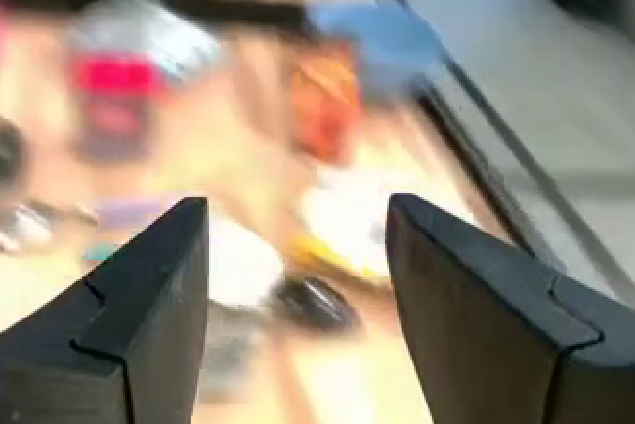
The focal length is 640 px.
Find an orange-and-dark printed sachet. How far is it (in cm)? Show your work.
Pixel: (325, 96)
Edges: (325, 42), (325, 161)
Size in the image = 161 − 42 = 119 px
Real size ≈ 10.9 cm
Distance from the camera = focal length × real size ÷ size in the image = 640 × 10.9 ÷ 119 = 58.6 cm
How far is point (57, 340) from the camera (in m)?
0.061
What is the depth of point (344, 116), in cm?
58.6
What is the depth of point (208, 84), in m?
0.660
